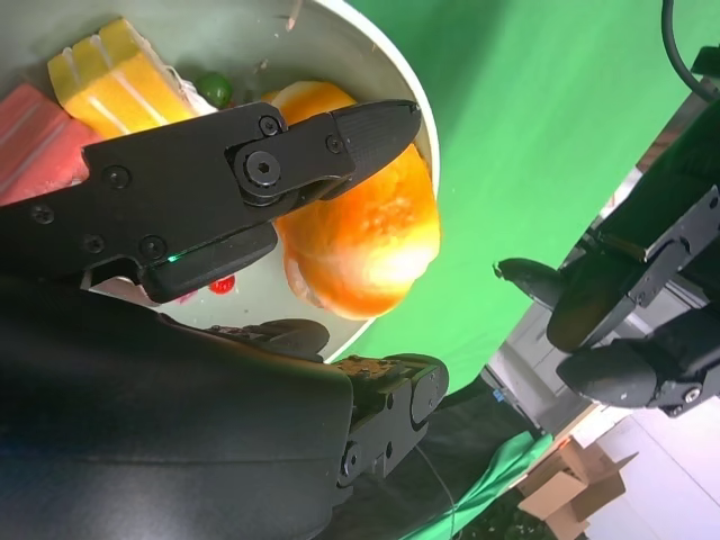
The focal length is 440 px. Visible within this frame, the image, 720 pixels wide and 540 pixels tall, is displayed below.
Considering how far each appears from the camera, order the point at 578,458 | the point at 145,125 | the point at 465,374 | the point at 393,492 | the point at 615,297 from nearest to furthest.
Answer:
the point at 145,125 < the point at 615,297 < the point at 465,374 < the point at 393,492 < the point at 578,458

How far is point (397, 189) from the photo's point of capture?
0.17 meters

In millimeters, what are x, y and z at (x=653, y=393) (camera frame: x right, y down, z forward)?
(126, 55, 190)

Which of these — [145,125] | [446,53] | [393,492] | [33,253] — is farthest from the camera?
[393,492]

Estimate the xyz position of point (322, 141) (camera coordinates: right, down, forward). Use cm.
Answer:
(-0.9, -2.6, 8.9)

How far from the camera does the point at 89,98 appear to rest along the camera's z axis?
15.0cm

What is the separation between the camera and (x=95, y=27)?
0.16m

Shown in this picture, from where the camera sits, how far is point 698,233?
0.603ft

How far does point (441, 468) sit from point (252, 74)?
98.9 cm

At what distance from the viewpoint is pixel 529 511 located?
80.13 inches

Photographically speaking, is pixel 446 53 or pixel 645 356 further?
pixel 446 53

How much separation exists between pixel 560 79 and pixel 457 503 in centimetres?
90.8

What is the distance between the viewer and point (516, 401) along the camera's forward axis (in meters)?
1.19

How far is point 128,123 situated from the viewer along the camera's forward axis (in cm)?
16.0

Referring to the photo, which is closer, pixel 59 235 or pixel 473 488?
pixel 59 235

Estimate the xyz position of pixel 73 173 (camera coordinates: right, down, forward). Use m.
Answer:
(-0.105, -0.034, 0.156)

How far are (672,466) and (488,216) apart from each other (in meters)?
2.10

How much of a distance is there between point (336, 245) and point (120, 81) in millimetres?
96

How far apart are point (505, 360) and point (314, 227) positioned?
79.69 inches

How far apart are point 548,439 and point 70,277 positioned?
126.9 centimetres

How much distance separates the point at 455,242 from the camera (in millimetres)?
394

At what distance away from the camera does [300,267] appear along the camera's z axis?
0.19m
